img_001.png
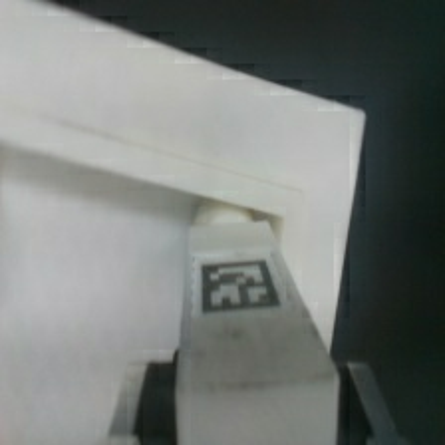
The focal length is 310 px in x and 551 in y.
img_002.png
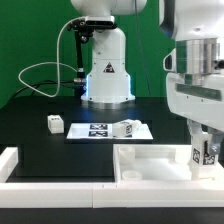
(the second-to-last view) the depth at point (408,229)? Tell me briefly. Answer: Roughly 15.8 centimeters from the viewpoint.
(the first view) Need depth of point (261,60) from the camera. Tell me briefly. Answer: Maybe 13.9 centimeters.
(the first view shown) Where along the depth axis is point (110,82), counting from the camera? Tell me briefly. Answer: 10.9 centimeters or so.
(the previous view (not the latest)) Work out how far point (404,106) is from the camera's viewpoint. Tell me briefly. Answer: The depth is 14.8 centimeters.
